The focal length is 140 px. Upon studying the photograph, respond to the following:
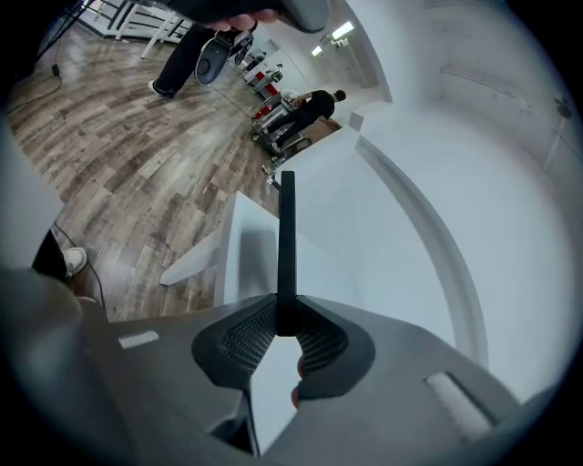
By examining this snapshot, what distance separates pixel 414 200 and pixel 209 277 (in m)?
1.65

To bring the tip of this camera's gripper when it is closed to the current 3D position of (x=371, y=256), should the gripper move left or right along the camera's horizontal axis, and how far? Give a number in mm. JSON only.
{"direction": "right", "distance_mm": 628}

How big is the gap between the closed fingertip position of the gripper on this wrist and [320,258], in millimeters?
388

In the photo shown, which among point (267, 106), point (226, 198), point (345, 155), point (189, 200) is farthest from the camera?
point (267, 106)

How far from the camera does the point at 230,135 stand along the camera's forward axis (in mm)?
1623

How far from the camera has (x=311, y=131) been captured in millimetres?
2627

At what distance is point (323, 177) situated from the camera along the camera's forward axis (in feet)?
5.63

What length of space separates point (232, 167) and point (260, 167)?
0.66 meters

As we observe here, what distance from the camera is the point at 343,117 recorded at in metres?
2.06

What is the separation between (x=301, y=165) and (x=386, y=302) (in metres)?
1.88

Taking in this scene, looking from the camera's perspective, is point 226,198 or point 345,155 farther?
point 345,155

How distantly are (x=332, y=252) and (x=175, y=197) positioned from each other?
1289 millimetres

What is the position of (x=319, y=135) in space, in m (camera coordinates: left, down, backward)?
(-0.586, -1.874, -2.388)

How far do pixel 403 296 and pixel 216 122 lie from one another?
263.8 cm

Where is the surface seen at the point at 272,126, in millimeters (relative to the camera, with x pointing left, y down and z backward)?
(322, -1964, -2241)

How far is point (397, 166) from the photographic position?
3.189ft

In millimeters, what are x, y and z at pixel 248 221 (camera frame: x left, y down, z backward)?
(70, -13, -224)

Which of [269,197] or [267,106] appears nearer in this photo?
[269,197]

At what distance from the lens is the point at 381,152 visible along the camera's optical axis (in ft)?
3.83

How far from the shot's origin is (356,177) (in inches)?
54.61

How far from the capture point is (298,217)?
1644 mm

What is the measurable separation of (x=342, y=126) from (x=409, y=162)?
1.60 m

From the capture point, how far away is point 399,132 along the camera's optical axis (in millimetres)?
1099

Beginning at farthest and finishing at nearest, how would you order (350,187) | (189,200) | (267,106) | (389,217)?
(267,106)
(350,187)
(389,217)
(189,200)

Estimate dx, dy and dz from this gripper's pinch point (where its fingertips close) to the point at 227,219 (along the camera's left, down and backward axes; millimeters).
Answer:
(90, -68, -96)

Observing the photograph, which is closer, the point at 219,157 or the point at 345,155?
the point at 219,157

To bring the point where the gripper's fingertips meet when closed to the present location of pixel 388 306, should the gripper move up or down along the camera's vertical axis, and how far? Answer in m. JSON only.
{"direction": "down", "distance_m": 0.454}
